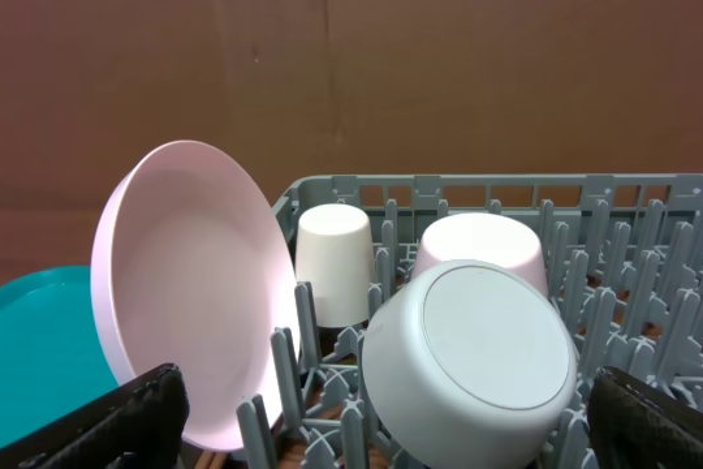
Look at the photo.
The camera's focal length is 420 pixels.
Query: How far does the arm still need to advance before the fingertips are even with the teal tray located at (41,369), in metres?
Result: 0.203 metres
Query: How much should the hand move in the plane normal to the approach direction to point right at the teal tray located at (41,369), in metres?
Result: Left by 0.296 metres; down by 0.184 metres
